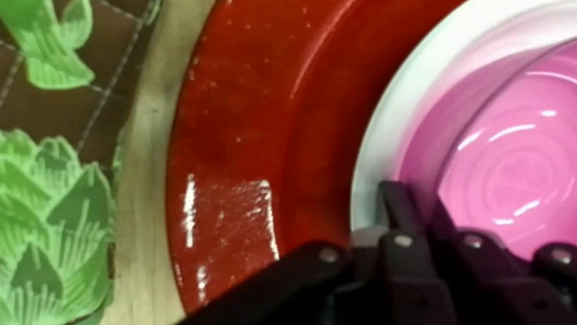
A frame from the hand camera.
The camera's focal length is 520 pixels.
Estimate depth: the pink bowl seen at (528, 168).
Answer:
18.4 centimetres
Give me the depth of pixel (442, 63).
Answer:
15.8 centimetres
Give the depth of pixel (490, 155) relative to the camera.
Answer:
18.0 centimetres
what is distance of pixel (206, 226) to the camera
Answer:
16.6 centimetres
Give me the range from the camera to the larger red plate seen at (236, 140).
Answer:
16.1 centimetres
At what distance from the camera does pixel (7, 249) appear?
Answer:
15.1 centimetres
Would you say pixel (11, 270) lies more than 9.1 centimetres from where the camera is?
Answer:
yes
